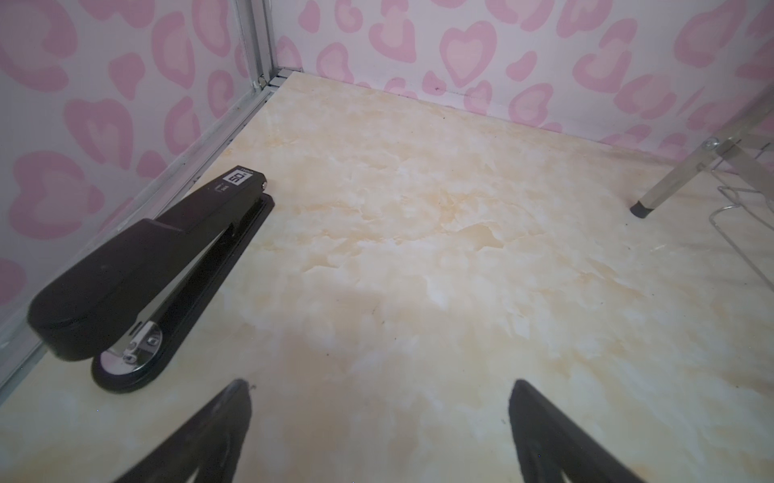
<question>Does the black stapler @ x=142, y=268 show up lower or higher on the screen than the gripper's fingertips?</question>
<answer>In the camera image, the black stapler @ x=142, y=268 appears higher than the gripper's fingertips.</answer>
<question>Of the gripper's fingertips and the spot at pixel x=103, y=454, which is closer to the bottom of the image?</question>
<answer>The spot at pixel x=103, y=454 is nearer the bottom of the image than the gripper's fingertips.</answer>
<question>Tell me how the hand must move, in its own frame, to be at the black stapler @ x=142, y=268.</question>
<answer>Roughly 11.3 cm left, 1.7 cm up and 5.3 cm forward.</answer>
